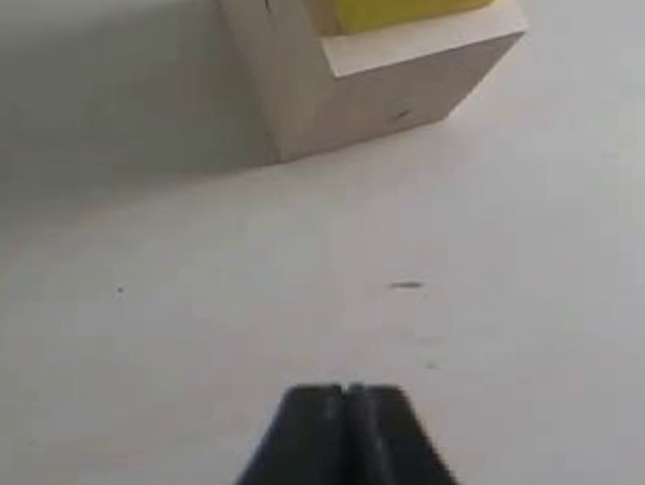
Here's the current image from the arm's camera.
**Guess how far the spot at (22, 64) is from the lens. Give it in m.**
0.397 m

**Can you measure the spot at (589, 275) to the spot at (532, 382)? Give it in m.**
0.055 m

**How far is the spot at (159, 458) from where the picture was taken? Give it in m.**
0.365 m

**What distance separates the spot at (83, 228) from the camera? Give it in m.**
0.383 m

